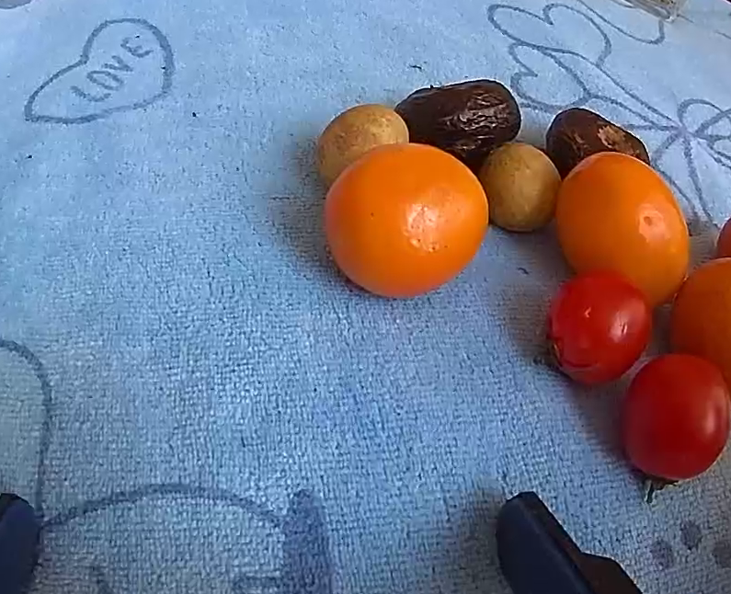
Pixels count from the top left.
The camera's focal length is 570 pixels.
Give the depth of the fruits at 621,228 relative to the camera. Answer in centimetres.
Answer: roughly 13.4 centimetres
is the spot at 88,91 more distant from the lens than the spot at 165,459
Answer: yes
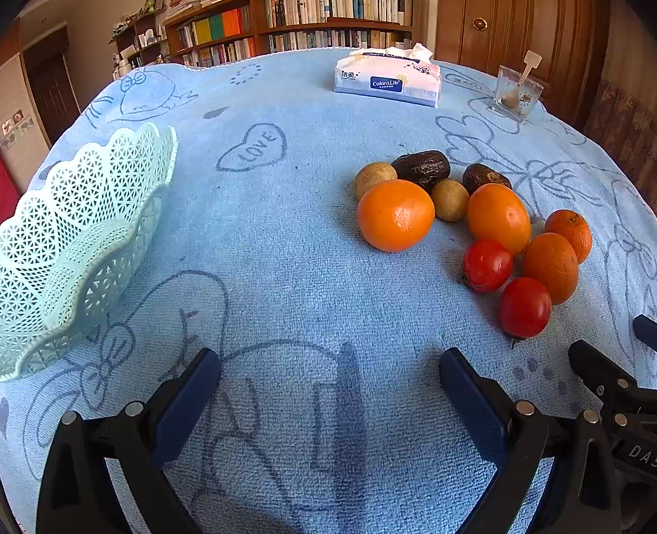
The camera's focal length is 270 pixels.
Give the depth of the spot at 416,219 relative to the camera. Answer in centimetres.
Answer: roughly 12.2 centimetres
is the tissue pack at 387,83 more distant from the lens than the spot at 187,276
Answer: yes
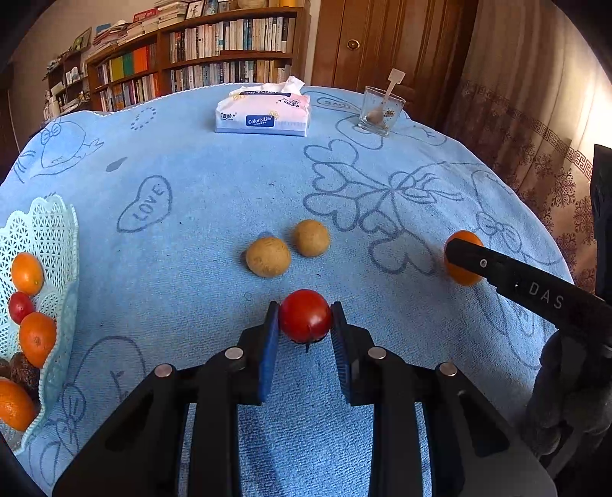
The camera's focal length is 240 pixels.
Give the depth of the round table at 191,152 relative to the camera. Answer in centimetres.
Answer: roughly 24.3 centimetres
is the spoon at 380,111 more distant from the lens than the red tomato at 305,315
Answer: yes
